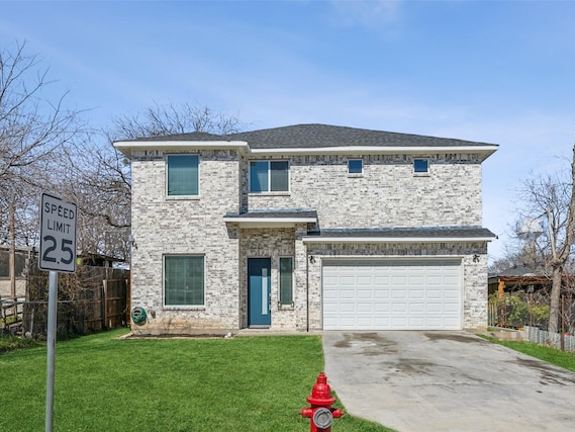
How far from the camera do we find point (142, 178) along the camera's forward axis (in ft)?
60.5

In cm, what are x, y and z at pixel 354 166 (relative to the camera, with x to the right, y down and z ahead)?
(218, -162, 1934)

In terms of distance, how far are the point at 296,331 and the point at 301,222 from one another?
333 centimetres

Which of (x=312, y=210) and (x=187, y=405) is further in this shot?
(x=312, y=210)

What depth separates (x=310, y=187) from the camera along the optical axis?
1921cm

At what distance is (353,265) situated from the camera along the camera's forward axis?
60.4ft

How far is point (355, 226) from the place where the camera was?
19061mm

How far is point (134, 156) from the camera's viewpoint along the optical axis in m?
18.5

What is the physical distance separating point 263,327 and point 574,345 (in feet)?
29.2

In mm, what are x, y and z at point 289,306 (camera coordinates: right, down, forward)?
(64, 2803, 18486)

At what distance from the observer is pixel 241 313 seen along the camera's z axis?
1817 centimetres

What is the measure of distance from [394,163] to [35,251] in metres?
11.4

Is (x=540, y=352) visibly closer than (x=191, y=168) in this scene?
Yes

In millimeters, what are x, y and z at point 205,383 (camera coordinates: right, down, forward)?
(-1374, 2817, 9985)

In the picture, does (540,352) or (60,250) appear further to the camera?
(540,352)

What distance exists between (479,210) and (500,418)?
11.7 metres

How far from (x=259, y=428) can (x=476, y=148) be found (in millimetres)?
13801

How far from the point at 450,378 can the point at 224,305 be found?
8615mm

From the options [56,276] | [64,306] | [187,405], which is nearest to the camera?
[56,276]

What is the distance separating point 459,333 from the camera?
57.4ft

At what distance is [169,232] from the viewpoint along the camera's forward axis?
60.0 feet

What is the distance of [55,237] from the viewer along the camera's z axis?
17.0ft

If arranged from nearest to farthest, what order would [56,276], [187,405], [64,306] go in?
[56,276] < [187,405] < [64,306]
